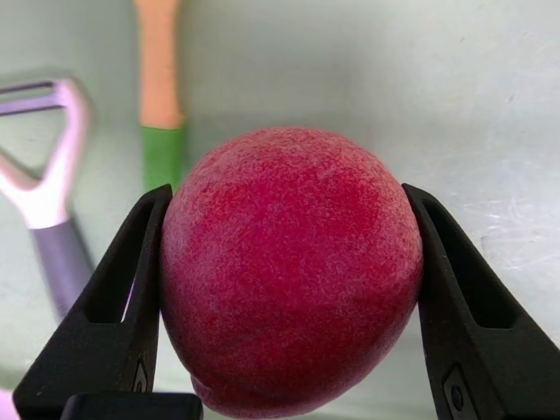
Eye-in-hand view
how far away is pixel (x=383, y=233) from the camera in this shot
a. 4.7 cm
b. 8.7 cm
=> b
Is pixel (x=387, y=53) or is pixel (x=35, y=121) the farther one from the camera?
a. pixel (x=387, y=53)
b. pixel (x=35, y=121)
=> b
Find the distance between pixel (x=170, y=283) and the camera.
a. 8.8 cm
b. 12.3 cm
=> a
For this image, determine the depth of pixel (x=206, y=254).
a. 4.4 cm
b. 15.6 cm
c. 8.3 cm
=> c
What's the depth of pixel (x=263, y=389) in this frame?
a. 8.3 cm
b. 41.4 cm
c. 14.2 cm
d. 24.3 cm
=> a
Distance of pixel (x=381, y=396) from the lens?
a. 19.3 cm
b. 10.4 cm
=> a
